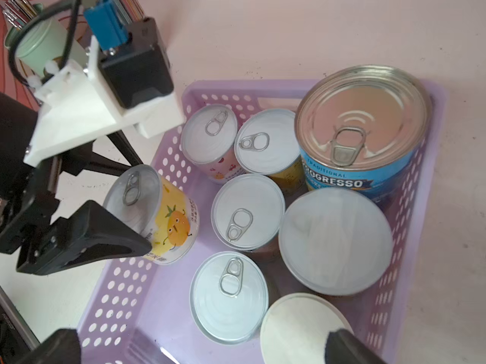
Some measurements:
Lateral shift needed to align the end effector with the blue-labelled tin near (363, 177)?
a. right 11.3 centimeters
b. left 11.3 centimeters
a.
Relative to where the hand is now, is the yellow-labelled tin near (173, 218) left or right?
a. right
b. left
b.
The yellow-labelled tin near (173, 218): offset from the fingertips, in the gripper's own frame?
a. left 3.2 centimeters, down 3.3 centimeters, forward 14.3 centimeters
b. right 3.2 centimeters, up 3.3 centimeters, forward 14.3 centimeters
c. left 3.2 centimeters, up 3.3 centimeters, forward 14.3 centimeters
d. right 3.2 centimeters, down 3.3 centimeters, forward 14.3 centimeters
a.
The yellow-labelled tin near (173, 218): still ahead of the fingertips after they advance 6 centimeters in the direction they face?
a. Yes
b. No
a.
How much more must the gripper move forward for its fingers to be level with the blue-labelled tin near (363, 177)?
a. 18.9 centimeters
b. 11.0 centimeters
b.
